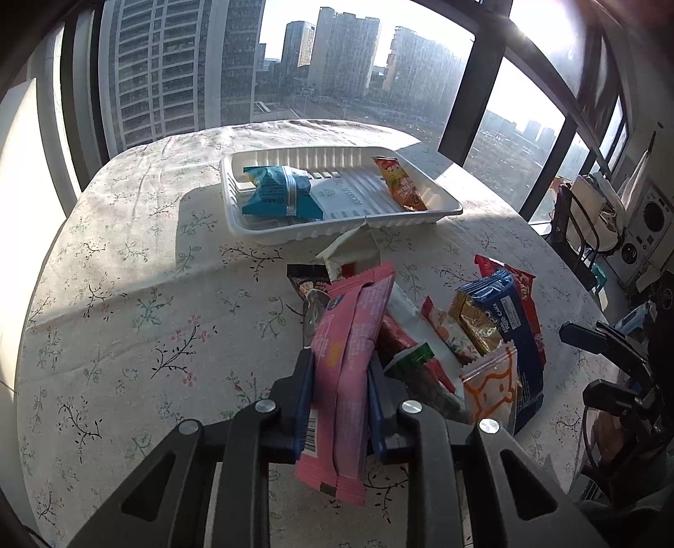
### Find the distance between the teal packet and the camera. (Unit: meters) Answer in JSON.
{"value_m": 0.244}

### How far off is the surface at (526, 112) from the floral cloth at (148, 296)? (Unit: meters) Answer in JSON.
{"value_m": 1.506}

